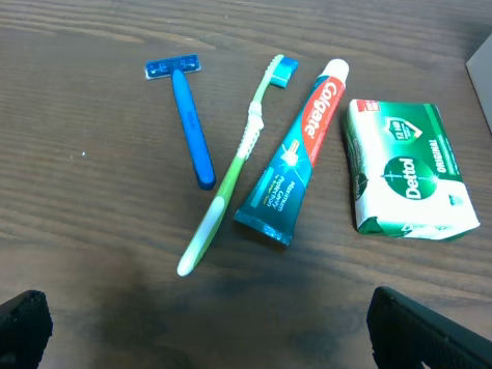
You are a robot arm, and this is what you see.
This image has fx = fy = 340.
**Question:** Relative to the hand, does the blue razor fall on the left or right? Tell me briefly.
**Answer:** Pretty sure it's left.

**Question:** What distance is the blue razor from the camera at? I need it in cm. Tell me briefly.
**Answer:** The depth is 25.4 centimeters.

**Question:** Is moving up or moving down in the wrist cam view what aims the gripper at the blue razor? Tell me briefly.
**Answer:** Go up.

